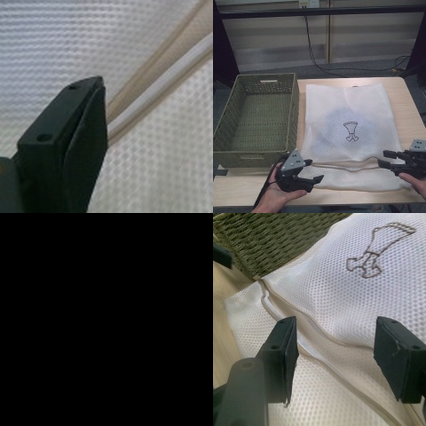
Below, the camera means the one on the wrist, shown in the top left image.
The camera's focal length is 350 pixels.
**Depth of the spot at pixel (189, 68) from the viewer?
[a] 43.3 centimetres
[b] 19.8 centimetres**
[b] 19.8 centimetres

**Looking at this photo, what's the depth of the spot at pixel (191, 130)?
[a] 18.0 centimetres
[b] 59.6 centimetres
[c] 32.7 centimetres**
[a] 18.0 centimetres

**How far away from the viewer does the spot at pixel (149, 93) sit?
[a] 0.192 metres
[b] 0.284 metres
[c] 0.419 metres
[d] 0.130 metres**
[a] 0.192 metres

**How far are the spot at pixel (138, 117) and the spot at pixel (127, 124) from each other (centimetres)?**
0.7 centimetres

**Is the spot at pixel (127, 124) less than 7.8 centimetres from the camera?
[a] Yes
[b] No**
[b] No

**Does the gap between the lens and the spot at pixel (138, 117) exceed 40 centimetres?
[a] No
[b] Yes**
[a] No

